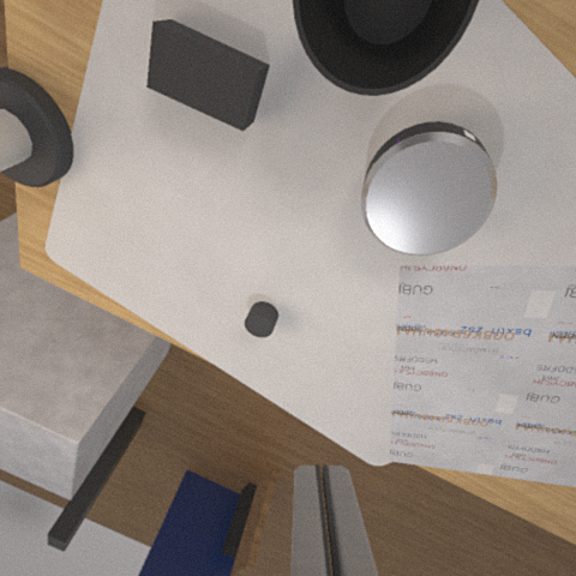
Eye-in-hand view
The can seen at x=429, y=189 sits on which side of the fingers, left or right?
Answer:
right
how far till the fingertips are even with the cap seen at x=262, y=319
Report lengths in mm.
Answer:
252 mm
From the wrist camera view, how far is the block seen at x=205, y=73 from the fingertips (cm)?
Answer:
25.1 cm
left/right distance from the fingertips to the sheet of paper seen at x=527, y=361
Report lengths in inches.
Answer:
8.4 in to the right
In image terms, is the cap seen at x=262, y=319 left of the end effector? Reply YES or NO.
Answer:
YES
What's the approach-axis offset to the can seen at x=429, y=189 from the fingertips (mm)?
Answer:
178 mm
